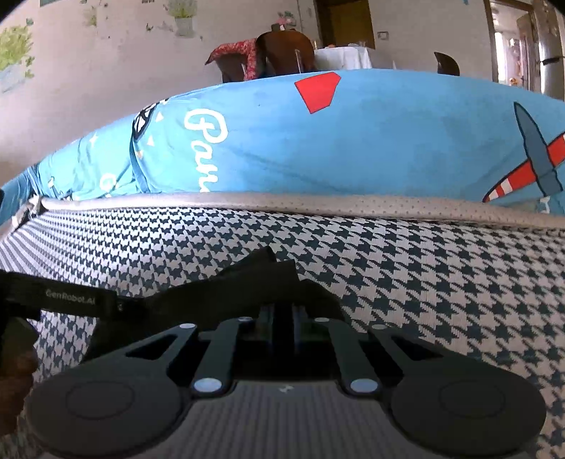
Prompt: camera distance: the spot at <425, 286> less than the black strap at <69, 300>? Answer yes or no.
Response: no

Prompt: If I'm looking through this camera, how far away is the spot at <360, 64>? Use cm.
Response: 143.9 cm

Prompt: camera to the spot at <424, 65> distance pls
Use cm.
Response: 273.8 cm

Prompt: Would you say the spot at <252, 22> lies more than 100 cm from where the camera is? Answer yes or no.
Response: yes

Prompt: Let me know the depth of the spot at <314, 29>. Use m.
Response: 2.511 m

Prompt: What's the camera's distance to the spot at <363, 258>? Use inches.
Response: 9.1 in

